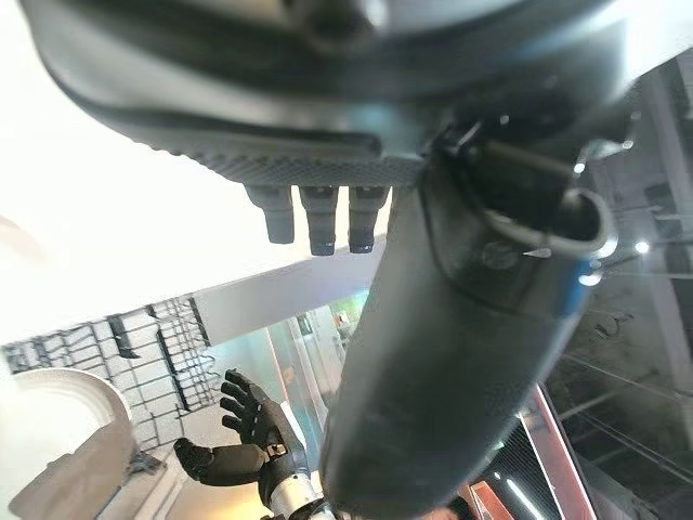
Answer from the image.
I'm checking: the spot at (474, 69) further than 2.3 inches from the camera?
Nope
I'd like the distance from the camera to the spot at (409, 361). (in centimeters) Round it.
About 7 centimeters
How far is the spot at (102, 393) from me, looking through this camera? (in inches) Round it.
About 18 inches
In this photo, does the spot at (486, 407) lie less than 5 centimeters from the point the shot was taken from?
Nope
